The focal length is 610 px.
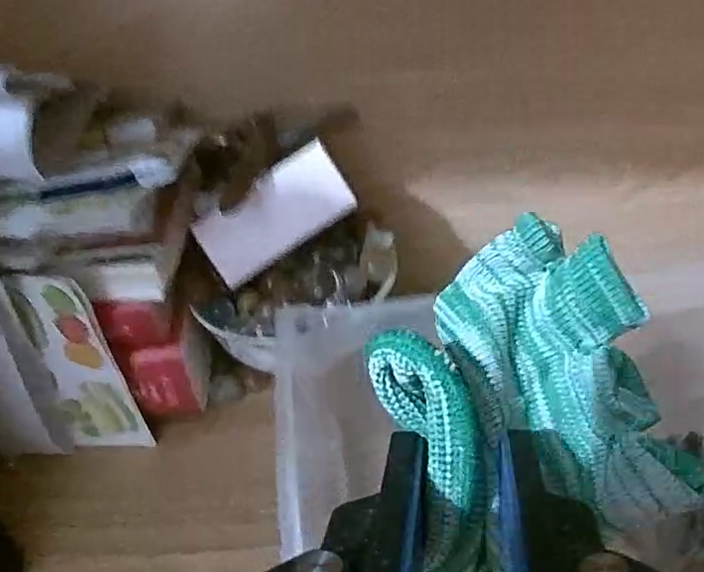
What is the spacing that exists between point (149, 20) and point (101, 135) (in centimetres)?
7.0

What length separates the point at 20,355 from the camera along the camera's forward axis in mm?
242

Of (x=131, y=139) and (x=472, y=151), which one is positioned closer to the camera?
(x=131, y=139)

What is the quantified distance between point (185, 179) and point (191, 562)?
16.9 centimetres

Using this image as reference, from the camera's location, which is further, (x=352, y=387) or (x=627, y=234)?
(x=627, y=234)

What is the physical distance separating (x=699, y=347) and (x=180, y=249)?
0.259 m

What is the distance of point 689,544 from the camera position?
19.3cm

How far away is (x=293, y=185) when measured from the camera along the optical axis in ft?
0.880

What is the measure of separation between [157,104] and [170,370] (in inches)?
5.50

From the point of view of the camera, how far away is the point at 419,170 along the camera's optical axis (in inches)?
13.62

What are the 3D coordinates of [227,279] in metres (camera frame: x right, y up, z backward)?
(-0.058, 0.003, -0.278)

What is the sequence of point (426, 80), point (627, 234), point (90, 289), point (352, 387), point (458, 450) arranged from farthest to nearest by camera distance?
point (627, 234), point (426, 80), point (352, 387), point (90, 289), point (458, 450)

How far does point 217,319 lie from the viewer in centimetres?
28.0

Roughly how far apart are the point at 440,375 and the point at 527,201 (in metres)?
0.278

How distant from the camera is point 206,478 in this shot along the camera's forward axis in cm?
27.4

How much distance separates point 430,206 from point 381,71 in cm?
8.9

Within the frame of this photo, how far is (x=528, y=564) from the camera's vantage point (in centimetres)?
7.2

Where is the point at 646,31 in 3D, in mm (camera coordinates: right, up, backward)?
(165, 151, -302)

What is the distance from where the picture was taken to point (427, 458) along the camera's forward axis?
0.344ft

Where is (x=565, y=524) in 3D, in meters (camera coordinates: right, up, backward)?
(0.030, -0.035, -0.079)

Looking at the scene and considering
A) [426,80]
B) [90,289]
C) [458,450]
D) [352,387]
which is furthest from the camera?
[426,80]

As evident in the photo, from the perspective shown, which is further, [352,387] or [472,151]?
[472,151]

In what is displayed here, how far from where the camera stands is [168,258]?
25.6 cm
